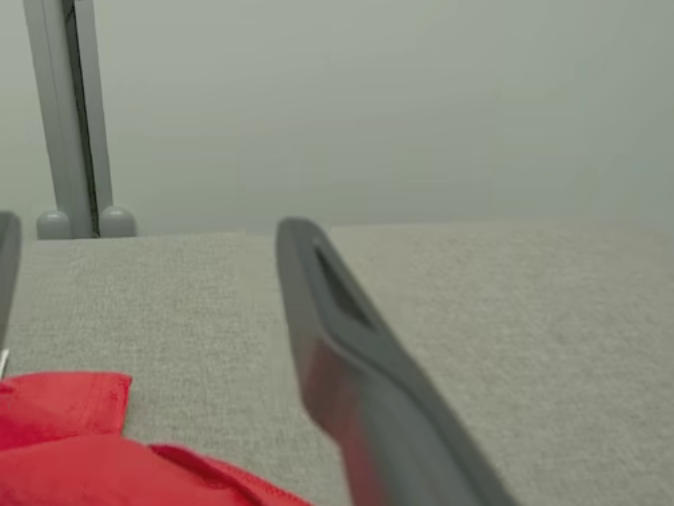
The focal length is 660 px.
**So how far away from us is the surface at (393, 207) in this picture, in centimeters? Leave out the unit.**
73.7

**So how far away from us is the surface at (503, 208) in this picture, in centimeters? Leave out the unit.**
76.2

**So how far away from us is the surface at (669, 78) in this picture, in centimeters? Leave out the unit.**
71.4

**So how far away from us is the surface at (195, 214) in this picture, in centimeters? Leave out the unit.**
70.3

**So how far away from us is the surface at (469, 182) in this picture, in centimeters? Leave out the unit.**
73.8

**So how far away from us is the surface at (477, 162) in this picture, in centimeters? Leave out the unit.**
72.8

